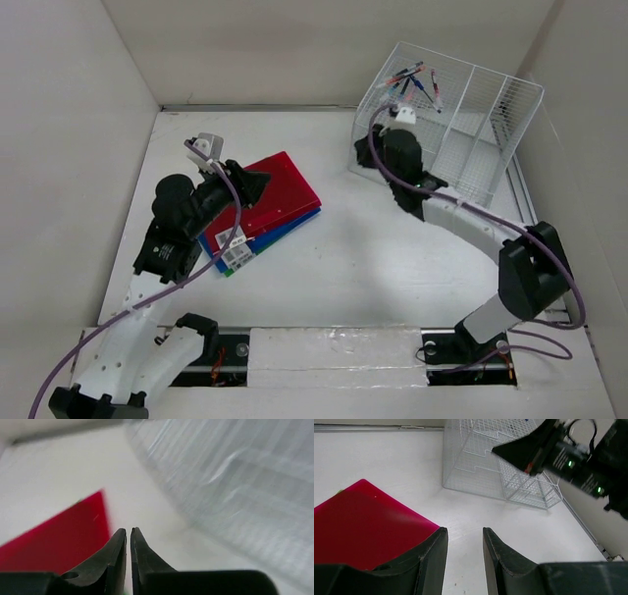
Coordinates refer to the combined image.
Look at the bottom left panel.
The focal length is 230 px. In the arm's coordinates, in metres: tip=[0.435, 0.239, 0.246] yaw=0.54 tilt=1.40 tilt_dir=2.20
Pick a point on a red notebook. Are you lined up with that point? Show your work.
Red notebook: at (62, 536)
Where the gripper would land, going straight down: (199, 582)
Gap right in the image ≈ -0.258 m
Gap up in the image ≈ 0.108 m
Image right, in the arm's axes = (cos(yaw), sin(yaw)) = (cos(0.54), sin(0.54)) = (0.858, 0.514)
Image up, in the arm's axes = (-sin(yaw), cos(yaw)) = (-0.514, 0.858)
Move = gap right × image right + gap up × image up = -0.258 × (0.858, 0.514) + 0.108 × (-0.514, 0.858) = (-0.277, -0.040) m
Goal = tip + move = (0.435, 0.239) + (-0.277, -0.040) = (0.158, 0.199) m
Distance to move = √((-0.277)² + (-0.040)²) = 0.280 m
Lined up (within 0.02 m)? 0.280 ≥ 0.02, so no
